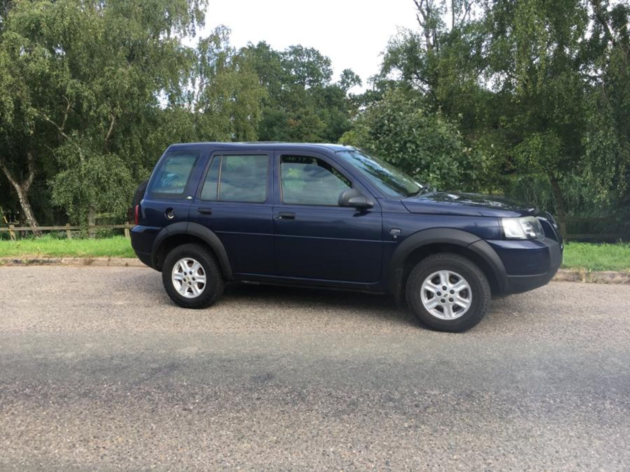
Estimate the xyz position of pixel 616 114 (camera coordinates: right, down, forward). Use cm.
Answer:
(862, -348, 1424)

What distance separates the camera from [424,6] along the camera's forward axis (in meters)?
28.9

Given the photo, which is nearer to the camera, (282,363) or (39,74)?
(282,363)

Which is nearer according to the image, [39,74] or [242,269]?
[242,269]

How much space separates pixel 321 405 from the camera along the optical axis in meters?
3.44

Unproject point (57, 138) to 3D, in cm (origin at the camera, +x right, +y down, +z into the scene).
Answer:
(-1219, -463, 2357)

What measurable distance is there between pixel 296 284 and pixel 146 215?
6.86ft

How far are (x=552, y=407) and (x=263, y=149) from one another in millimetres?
3910

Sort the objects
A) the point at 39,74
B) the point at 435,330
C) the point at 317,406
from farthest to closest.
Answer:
the point at 39,74 → the point at 435,330 → the point at 317,406

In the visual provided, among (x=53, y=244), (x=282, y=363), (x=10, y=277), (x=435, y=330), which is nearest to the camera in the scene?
(x=282, y=363)

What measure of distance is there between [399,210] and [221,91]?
26573 mm

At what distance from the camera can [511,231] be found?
4.78 metres

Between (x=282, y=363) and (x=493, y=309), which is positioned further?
(x=493, y=309)

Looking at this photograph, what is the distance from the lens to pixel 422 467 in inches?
107

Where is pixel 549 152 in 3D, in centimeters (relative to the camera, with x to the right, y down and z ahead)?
(833, -298, 1774)

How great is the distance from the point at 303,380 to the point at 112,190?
19.8 metres

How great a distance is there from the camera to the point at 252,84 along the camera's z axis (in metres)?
32.4

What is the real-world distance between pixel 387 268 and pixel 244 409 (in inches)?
88.9

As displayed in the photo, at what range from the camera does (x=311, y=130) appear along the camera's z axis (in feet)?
186

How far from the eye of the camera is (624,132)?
47.0ft

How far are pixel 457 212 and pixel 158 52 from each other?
70.1 feet

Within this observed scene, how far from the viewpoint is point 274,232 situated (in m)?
5.50

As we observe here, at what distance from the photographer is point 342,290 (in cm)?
550
